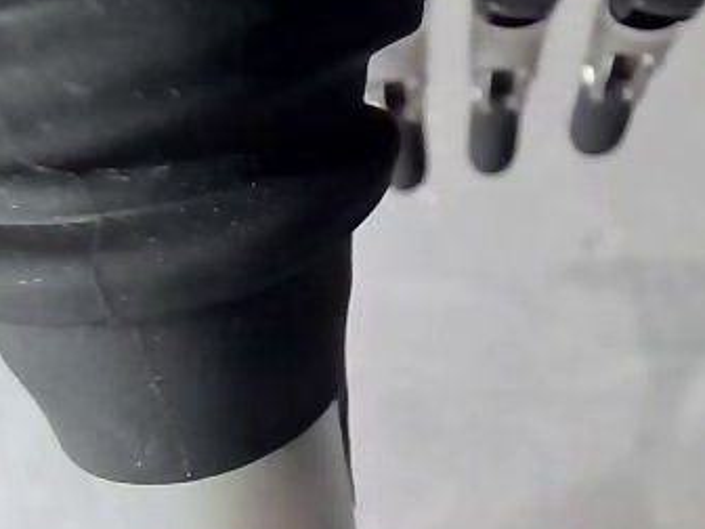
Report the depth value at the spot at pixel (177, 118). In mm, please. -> 55 mm from the camera.
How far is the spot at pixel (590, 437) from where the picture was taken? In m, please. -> Maybe 0.373 m.
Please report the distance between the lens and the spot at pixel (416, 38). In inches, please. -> Looks like 6.2 in.
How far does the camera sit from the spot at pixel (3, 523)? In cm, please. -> That's 29.8 cm.
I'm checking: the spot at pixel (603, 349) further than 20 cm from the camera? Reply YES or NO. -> YES
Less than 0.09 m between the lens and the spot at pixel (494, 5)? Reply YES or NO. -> NO
